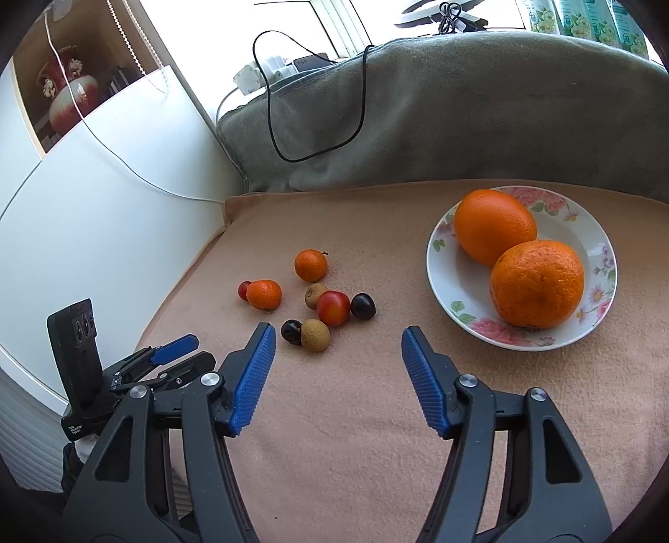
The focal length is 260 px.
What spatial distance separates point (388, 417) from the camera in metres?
0.158

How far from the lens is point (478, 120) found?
0.206 metres

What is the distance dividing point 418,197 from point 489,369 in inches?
8.78

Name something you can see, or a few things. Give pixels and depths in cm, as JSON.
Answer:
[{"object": "peach-coloured towel", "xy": [335, 418], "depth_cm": 17.3}, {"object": "grey blanket", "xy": [460, 117], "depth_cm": 21.3}]

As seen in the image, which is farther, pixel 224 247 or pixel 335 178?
pixel 224 247

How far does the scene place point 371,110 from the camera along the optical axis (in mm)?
265

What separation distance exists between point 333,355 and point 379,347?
0.139 feet

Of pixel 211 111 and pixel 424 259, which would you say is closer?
pixel 424 259

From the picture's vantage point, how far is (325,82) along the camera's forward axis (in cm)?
26.1

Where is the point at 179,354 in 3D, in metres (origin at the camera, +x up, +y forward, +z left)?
(-0.100, 0.232, 0.171)

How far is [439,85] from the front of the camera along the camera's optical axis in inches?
7.73

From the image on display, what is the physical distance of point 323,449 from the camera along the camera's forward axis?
0.513 feet

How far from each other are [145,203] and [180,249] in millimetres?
117

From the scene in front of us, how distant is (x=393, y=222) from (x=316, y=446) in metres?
0.251

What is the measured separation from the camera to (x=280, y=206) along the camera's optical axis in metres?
0.458

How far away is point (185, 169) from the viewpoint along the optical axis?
416 mm

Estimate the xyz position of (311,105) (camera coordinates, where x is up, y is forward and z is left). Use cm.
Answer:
(20.4, 28.7, 3.2)

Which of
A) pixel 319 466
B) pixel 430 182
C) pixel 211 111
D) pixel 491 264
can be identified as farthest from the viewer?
pixel 211 111
